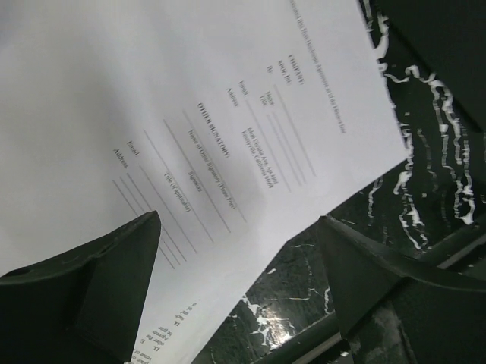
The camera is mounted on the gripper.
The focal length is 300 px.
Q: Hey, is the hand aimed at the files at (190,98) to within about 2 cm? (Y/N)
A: N
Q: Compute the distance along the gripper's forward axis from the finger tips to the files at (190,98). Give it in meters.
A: approximately 0.08 m
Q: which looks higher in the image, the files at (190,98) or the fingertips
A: the files at (190,98)
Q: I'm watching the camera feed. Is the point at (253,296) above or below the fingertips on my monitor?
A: below
